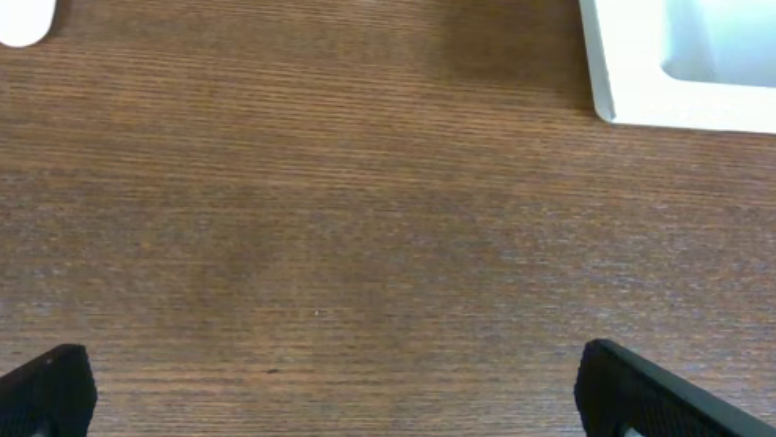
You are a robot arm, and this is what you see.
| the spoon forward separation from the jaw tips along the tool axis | 135mm. |
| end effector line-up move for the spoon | Left: 120mm, up: 49mm. |
